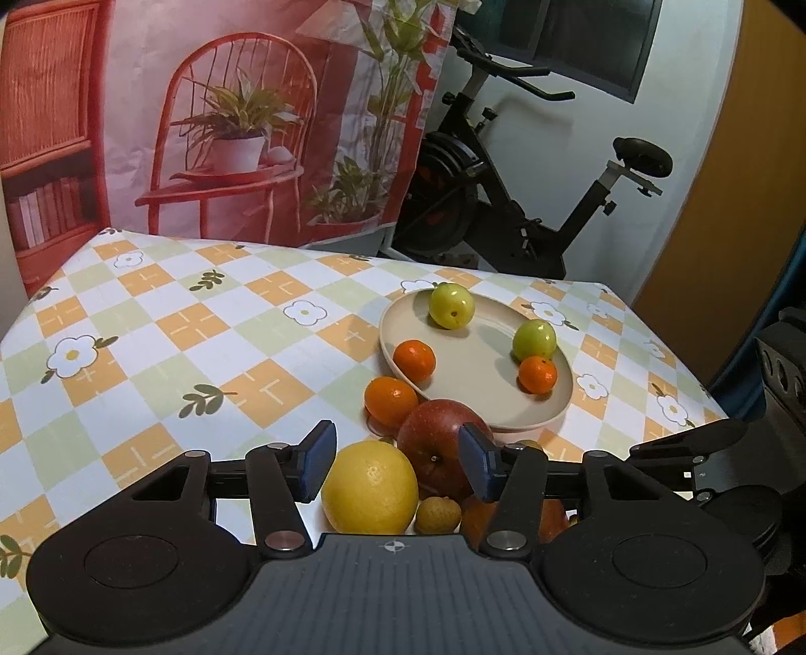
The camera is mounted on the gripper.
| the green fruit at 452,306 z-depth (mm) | 375 |
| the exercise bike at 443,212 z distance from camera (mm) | 1374 |
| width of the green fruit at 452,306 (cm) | 4.7 |
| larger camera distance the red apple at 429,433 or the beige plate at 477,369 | beige plate |
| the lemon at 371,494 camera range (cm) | 18.6 |
